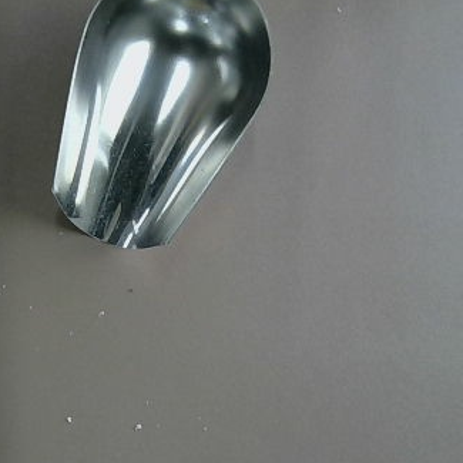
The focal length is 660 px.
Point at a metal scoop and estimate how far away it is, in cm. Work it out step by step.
Location: (163, 118)
Edges: (74, 68), (254, 113)
Size in the image = sqrt((254 - 74)^2 + (113 - 68)^2) = 186 px
Actual size ≈ 9.5 cm
Depth = focal length * actual size / size in the image = 660 * 9.5 / 186 = 33.7 cm
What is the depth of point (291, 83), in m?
0.377
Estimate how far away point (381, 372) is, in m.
0.383
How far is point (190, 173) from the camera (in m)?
0.349
